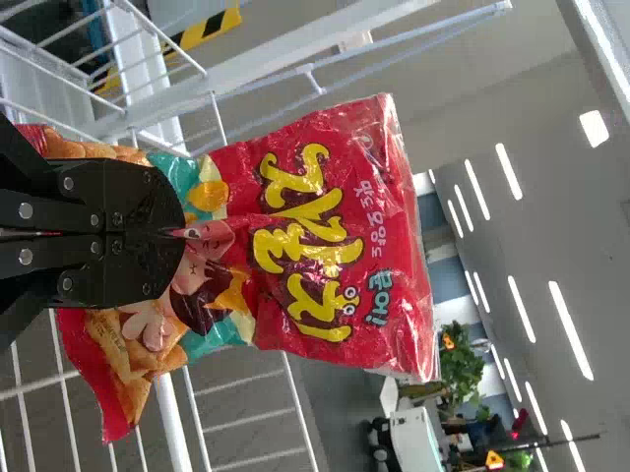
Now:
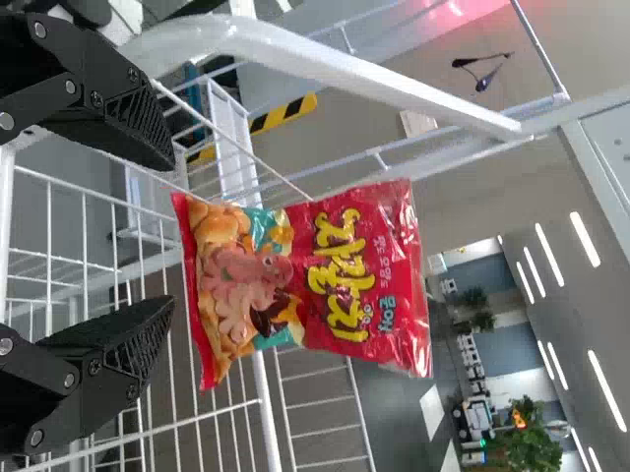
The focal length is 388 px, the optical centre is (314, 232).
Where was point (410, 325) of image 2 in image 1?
moved
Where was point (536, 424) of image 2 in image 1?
[463, 344]
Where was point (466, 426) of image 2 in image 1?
hidden
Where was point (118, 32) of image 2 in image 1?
out of view
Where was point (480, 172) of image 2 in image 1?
[419, 95]
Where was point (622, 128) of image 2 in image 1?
out of view
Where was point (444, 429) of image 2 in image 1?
hidden
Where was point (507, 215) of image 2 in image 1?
[444, 144]
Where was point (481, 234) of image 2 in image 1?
[419, 166]
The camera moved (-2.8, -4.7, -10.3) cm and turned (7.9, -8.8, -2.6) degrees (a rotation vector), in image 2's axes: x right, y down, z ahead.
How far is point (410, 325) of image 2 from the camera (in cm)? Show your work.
Match in image 1: it moved, so can't triangulate
Depth ≈ 32.0 cm
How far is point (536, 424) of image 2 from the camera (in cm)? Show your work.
Match in image 1: (463, 344)
Lens distortion: small
Corrected for the turn = (463, 344) rotated by (-7.9, 8.8, 2.6) degrees = (540, 426)
Parallax in x = 540 - 536 = 4 px, too small to triangulate
Depth ≈ 814.6 cm
